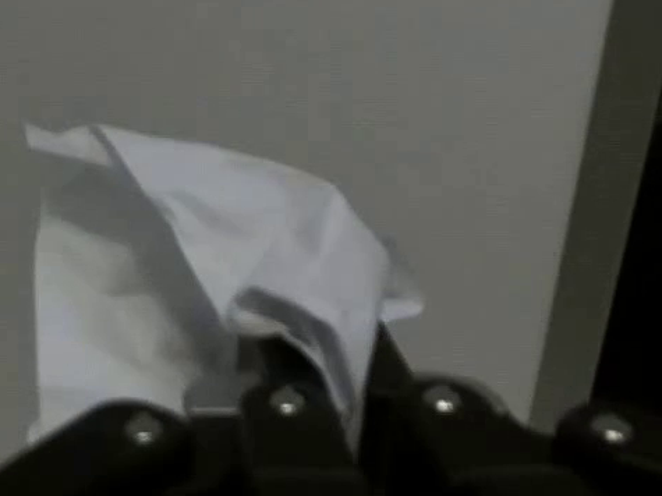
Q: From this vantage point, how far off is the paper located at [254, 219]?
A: In this image, the depth of the paper located at [254, 219] is roughly 16cm.
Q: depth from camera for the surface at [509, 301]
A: The surface at [509, 301] appears at a camera distance of 36cm.
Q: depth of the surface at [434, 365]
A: The image puts the surface at [434, 365] at a depth of 37cm.
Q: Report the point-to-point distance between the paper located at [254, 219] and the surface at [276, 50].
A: The estimated distance from the surface at [276, 50] to the paper located at [254, 219] is 16cm.
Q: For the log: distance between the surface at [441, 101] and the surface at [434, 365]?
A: The surface at [441, 101] and the surface at [434, 365] sit about 10cm from each other.
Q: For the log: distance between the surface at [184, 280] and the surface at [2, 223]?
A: The segment joining the surface at [184, 280] and the surface at [2, 223] has a length of 20cm.
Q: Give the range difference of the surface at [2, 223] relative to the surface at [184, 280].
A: The difference in camera distance, the surface at [2, 223] minus the surface at [184, 280], is 18cm.
